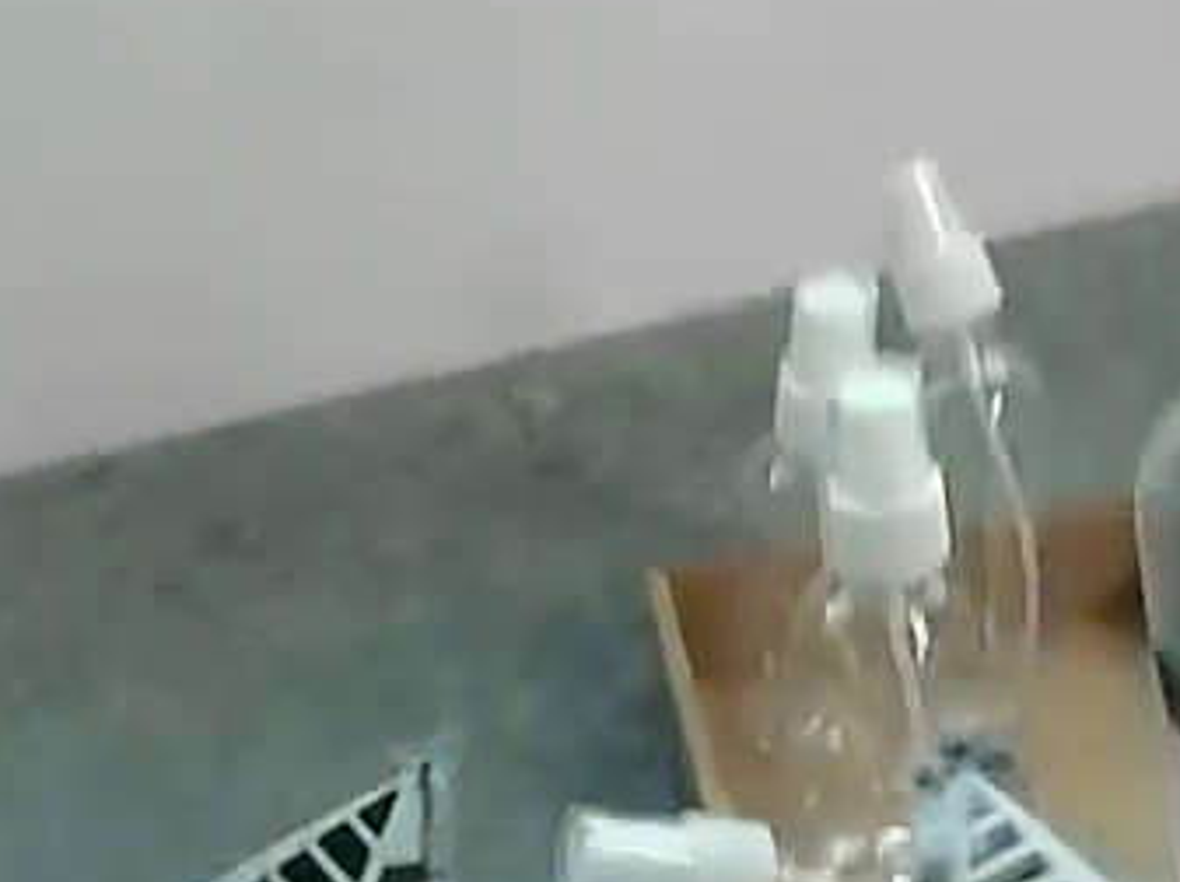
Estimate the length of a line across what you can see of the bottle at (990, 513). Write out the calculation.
Physical span ≈ 12.9 cm
Edges: (944, 187), (1017, 703)
Span in pixels = sqrt((1017 - 944)^2 + (703 - 187)^2) = 521 px
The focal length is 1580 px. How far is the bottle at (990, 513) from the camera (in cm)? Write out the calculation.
Distance from the camera = focal length * physical span / span in pixels = 1580 * 12.9 / 521 = 39.1 cm
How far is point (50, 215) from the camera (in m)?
0.49
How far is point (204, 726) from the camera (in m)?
0.42
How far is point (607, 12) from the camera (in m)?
0.50
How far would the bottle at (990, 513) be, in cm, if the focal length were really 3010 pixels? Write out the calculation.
Distance from the camera = focal length * physical span / span in pixels = 3010 * 12.9 / 521 = 74.5 cm
